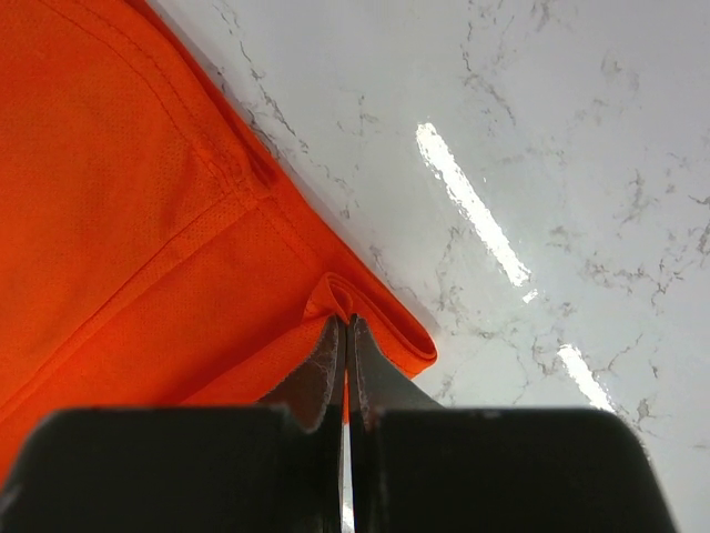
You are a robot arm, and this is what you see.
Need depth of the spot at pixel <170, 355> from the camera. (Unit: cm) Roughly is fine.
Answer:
19
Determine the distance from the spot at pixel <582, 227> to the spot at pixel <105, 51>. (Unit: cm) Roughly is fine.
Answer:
18
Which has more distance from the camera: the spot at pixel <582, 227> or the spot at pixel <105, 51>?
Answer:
spot at pixel <582, 227>
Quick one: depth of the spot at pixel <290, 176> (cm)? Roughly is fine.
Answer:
16
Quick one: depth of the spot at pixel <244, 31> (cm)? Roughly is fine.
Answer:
14
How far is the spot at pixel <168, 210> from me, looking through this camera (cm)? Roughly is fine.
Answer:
16
